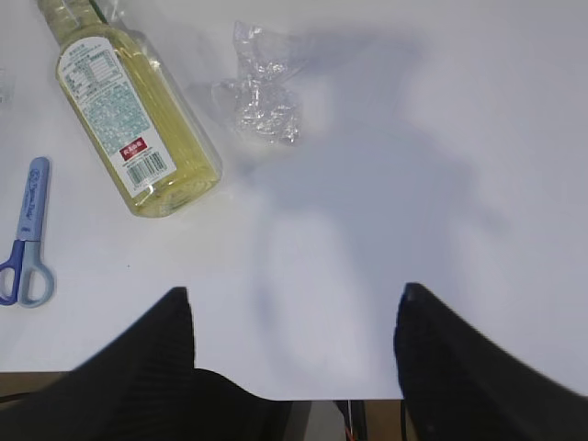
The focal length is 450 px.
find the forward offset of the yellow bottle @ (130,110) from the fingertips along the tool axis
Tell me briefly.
21.0 cm ahead.
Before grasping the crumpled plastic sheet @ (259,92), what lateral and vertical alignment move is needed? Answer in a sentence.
Move 2.0 cm to the left and 0.6 cm up.
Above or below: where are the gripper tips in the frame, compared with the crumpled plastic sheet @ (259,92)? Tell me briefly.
The gripper tips appear below the crumpled plastic sheet @ (259,92) in the frame.
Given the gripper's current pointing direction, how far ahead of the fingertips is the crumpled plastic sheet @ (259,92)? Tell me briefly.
Approx. 26.2 cm.
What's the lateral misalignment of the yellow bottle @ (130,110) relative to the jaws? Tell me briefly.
For the yellow bottle @ (130,110): 10.6 cm to the left.
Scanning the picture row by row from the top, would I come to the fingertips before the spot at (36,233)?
No.
